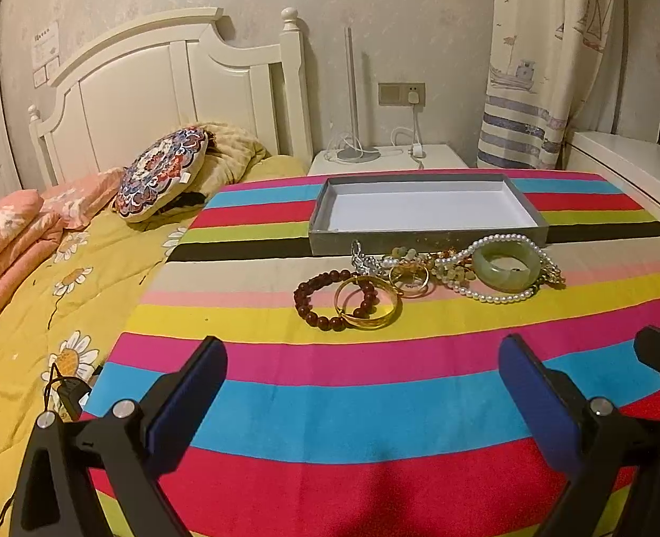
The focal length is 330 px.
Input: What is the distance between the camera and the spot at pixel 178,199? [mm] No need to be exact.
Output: The camera is 913 millimeters from the spot at pixel 178,199.
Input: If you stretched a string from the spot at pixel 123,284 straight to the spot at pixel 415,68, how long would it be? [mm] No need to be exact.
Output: It's about 1144 millimeters.
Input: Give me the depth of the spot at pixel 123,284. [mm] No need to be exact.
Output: 650 millimeters or so.
